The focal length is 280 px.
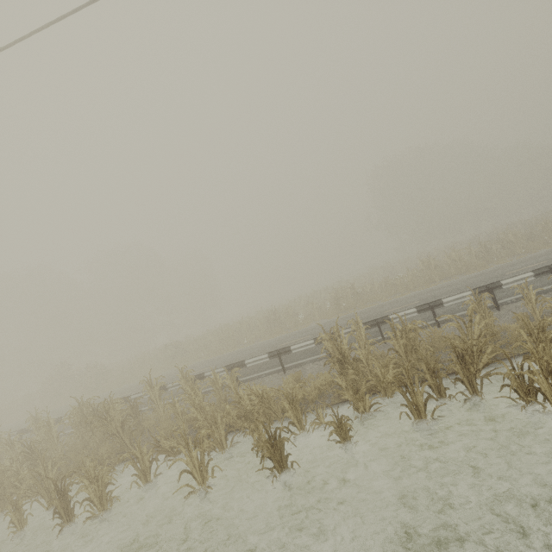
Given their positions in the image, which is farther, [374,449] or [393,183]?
[393,183]

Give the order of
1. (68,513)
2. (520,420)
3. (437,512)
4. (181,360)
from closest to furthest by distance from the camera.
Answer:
1. (437,512)
2. (520,420)
3. (68,513)
4. (181,360)

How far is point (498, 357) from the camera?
7.02 meters

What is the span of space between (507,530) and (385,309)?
1170 cm

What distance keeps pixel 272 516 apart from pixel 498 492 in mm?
3934

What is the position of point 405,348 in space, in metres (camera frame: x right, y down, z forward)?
(3.24, 1.82, 6.89)

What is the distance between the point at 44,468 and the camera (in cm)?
773

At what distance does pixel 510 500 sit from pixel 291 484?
146 inches

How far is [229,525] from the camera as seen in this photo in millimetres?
5555

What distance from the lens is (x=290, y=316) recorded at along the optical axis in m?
21.6

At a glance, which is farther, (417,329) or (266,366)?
(266,366)

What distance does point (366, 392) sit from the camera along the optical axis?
23.2 feet

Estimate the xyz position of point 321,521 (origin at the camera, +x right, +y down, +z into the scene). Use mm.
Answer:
(808, 4379, 4926)

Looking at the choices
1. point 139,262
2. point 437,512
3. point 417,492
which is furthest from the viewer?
point 139,262

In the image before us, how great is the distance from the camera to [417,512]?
4469 millimetres

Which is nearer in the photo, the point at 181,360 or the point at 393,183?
the point at 181,360

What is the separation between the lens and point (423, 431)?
579 centimetres

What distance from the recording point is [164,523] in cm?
627

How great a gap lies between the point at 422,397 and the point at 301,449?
11.0 ft
